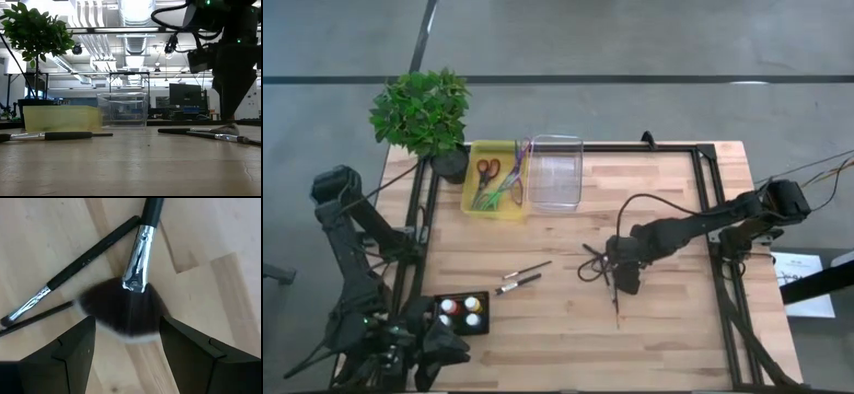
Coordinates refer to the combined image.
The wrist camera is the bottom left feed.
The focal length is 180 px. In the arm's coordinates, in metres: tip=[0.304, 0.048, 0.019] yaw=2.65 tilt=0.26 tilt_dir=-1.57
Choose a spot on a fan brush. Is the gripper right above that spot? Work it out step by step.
Fan brush: at (129, 309)
Spot straight below the gripper: (133, 315)
Offset right in the image ≈ -0.003 m
Offset up in the image ≈ 0.004 m
Image right, in the arm's axes = (cos(yaw), sin(yaw)) = (cos(2.65), sin(2.65)) = (-0.882, 0.472)
Image up, in the arm's axes = (-sin(yaw), cos(yaw)) = (-0.472, -0.882)
Move = offset right × image right + offset up × image up = -0.003 × (-0.882, 0.472) + 0.004 × (-0.472, -0.882) = (0.001, -0.005) m
Target = tip + move = (0.304, 0.048) + (0.001, -0.005) = (0.305, 0.043) m
Length of the move = √(0.001² + (-0.005)²) = 0.005 m
Lined up (within 0.02 m)? 0.005 < 0.02, so yes
